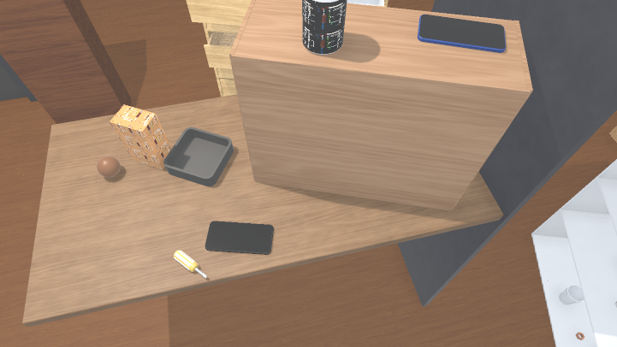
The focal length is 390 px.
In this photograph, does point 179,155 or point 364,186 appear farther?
point 179,155

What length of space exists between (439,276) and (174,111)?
3.612 feet

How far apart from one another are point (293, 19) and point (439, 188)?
1.669 feet

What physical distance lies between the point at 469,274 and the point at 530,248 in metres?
0.345

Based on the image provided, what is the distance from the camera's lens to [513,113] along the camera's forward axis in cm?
70.6

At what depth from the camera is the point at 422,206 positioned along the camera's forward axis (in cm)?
102.1

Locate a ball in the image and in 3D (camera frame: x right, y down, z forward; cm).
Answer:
(108,167), at (-52.0, -1.7, 102.1)

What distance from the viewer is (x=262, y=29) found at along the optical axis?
0.746 metres

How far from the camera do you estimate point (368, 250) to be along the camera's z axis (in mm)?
1852

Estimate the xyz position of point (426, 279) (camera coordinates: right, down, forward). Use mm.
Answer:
(480, 434, 1606)

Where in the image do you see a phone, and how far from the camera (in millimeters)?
(461, 33), 731 millimeters

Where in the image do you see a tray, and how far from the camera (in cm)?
(198,156), 109.9 cm

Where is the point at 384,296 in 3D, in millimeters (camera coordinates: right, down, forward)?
(335, 541, 1736)

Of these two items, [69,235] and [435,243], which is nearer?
[69,235]

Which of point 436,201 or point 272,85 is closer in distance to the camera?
point 272,85

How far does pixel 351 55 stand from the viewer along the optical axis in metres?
0.707

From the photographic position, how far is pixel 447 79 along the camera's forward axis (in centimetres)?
67.6

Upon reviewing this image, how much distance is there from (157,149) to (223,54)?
1.086 m

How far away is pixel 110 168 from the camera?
3.362 feet

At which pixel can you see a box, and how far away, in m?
(142, 136), 0.957 m

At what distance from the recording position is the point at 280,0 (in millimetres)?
797
